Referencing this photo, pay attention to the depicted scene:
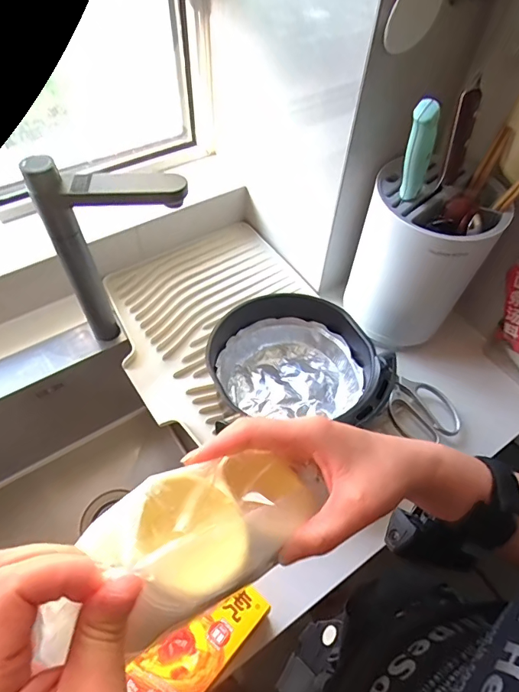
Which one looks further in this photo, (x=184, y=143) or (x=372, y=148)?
(x=184, y=143)

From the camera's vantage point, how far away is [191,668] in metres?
0.389

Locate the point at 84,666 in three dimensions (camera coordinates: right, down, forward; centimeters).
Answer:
(-6.7, 12.2, 16.2)

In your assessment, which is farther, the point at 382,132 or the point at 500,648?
the point at 382,132

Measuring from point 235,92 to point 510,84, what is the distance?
400mm

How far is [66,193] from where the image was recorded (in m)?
0.501

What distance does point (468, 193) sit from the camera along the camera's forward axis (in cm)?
55.3

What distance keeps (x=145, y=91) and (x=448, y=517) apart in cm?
84.6

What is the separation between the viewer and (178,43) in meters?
0.717

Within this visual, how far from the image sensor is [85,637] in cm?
16.8

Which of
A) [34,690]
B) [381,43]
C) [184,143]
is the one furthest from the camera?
[184,143]

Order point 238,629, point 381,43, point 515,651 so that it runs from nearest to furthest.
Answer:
point 515,651 → point 238,629 → point 381,43

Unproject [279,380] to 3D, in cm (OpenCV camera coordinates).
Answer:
(3.0, 5.1, 64.0)

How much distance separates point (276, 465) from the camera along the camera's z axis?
31.3 cm

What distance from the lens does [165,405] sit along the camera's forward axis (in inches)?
25.27

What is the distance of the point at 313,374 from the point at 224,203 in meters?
0.387

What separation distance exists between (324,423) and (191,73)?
69.6 centimetres

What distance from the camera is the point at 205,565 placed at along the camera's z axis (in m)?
0.207

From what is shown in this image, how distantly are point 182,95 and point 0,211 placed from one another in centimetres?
36.5

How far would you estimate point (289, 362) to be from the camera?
65.9 cm

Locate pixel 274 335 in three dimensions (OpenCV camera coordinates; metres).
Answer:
(0.024, -0.015, 0.669)

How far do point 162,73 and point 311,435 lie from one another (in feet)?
2.471
